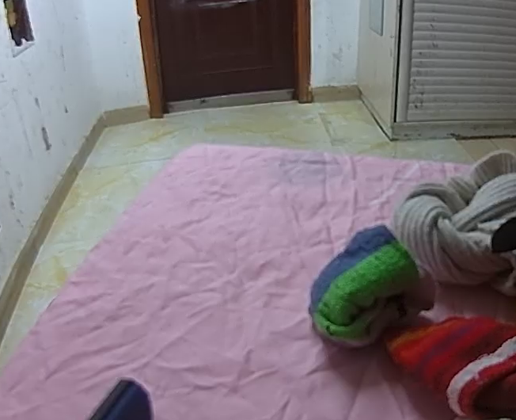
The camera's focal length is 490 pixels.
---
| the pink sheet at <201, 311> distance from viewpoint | 25 centimeters. |
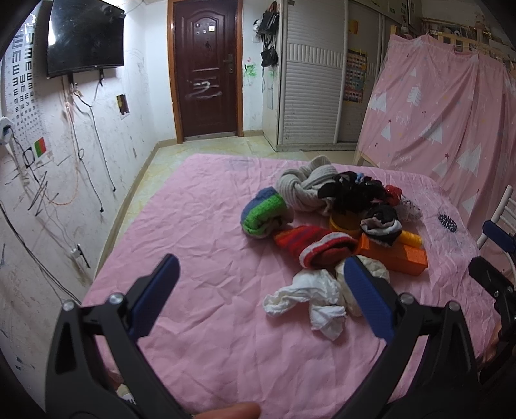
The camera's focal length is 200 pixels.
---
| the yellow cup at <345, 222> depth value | 21 centimeters. |
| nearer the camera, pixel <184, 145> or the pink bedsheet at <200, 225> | The pink bedsheet at <200, 225>. |
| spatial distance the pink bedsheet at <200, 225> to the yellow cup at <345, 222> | 17 centimeters. |
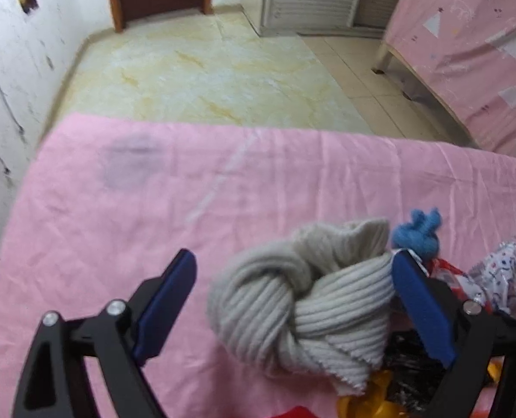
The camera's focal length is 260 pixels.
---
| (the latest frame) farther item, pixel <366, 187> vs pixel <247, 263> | Pixel <366, 187>. |
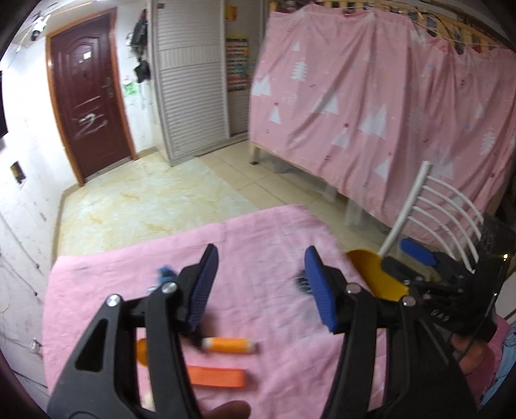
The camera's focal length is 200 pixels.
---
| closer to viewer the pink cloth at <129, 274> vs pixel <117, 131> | The pink cloth at <129, 274>. |
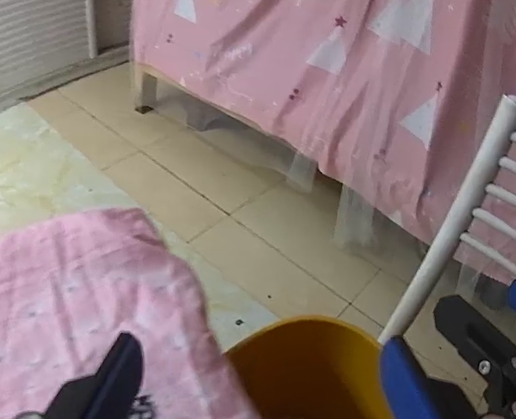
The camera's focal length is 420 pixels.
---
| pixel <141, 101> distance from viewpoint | 181 centimeters. |
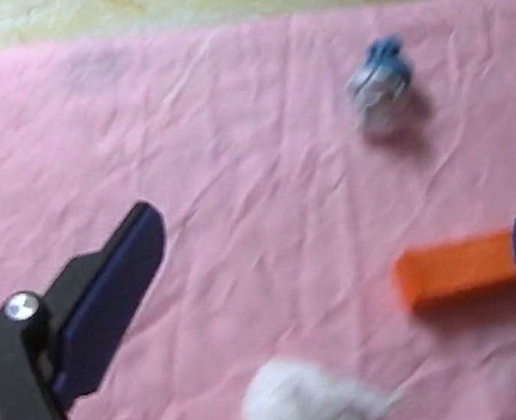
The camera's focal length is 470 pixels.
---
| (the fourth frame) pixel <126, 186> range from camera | 171 centimeters. |
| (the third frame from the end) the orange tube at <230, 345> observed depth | 19 centimeters. |
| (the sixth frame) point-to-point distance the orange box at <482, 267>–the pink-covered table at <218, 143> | 16 centimeters. |
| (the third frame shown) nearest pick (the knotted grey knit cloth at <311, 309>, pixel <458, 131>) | The knotted grey knit cloth at <311, 309>. |
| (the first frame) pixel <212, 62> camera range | 259 centimeters. |
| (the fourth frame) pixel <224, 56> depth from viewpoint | 164 centimeters. |
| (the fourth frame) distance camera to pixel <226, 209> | 150 centimeters. |
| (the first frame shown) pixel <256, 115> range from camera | 255 centimeters. |
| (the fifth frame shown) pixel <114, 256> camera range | 27 centimeters. |
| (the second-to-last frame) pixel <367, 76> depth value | 111 centimeters. |
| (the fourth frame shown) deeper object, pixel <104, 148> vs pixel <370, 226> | Pixel <104, 148>. |
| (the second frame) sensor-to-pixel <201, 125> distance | 240 centimeters. |
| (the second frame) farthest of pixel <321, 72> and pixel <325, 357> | Pixel <321, 72>. |
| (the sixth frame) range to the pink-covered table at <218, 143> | 26 centimeters. |
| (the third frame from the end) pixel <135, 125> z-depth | 192 centimeters. |
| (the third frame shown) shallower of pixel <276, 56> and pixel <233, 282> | Pixel <233, 282>. |
